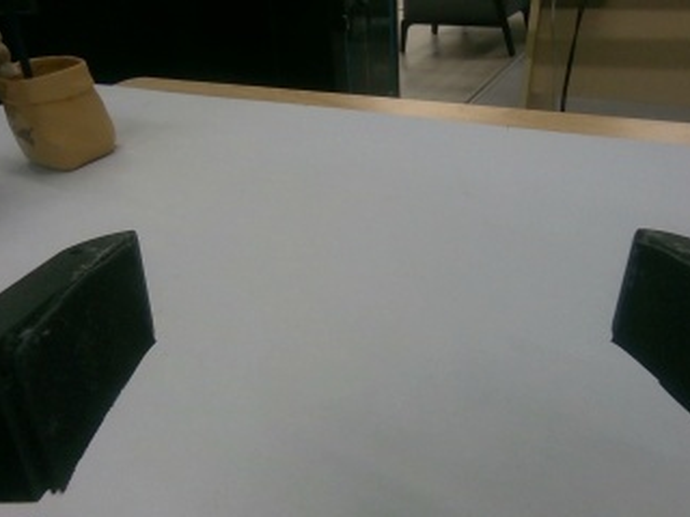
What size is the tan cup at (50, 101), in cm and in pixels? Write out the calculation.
Actual size ≈ 10.2 cm
Opposite edges: (32, 61), (79, 165)
Size in pixels = √((79 - 32)² + (165 - 61)²) = 114 px
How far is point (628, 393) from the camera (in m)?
0.172
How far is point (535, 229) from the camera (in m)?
0.264
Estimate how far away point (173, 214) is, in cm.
32.0
